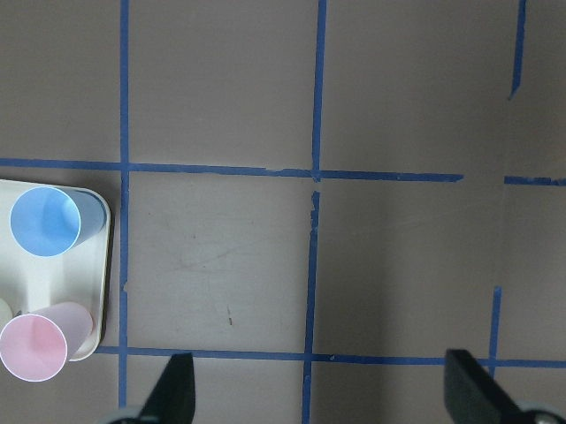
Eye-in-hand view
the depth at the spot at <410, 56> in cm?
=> 50.1 cm
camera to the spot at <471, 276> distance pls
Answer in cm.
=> 52.7 cm
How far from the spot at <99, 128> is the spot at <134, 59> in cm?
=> 9.5 cm
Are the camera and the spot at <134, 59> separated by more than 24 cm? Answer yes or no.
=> yes
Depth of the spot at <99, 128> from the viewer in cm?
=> 50.9 cm
